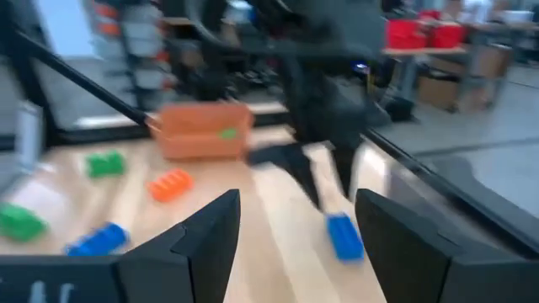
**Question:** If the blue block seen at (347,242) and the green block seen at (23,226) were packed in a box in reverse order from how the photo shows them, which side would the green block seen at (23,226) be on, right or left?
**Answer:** right

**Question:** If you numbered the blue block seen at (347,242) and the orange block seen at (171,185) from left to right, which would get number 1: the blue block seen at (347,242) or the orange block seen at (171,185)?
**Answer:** the orange block

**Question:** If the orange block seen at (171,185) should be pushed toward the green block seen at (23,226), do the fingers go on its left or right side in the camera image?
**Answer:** right

